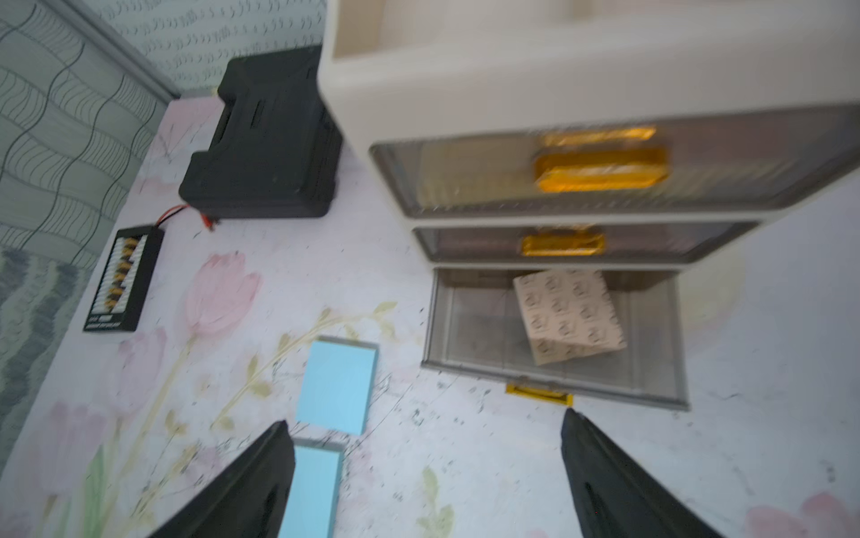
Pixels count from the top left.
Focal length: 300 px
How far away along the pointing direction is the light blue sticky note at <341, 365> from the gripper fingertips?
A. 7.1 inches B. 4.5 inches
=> A
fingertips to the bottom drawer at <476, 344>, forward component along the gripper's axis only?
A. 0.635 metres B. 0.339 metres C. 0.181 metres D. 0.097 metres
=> C
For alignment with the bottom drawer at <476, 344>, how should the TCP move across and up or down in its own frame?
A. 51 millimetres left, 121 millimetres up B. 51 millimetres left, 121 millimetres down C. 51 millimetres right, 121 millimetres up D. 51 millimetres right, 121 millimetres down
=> D
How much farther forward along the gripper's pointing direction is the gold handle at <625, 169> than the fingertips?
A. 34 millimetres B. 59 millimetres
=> B
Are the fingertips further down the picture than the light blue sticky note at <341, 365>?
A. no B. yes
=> B
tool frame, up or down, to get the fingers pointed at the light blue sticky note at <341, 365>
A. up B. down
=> B
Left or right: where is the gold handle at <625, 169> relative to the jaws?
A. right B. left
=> A
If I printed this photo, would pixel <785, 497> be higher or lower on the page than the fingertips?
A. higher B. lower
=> B
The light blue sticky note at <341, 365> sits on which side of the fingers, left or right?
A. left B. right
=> A
